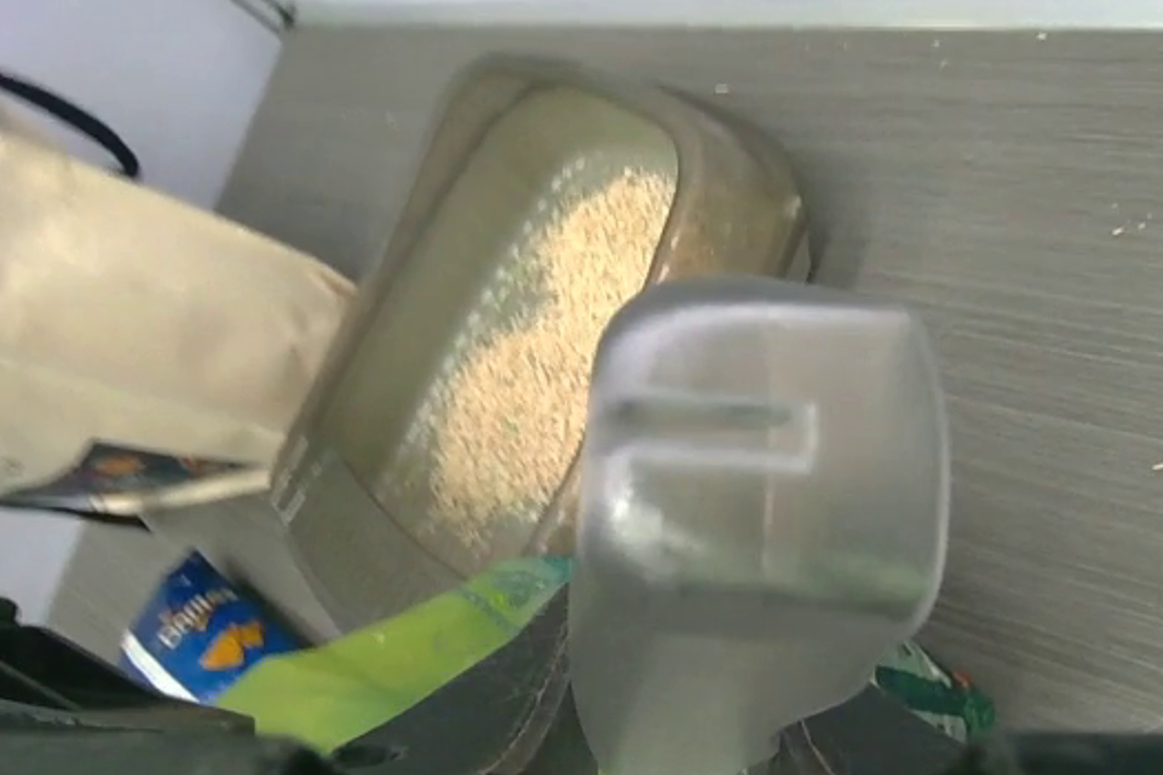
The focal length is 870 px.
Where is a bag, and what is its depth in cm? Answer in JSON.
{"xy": [151, 333], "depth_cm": 51.8}
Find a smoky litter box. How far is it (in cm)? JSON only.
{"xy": [570, 189], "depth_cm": 58.0}
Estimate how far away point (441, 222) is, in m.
0.552
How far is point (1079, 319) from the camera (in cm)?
40.6
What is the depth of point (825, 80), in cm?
50.8
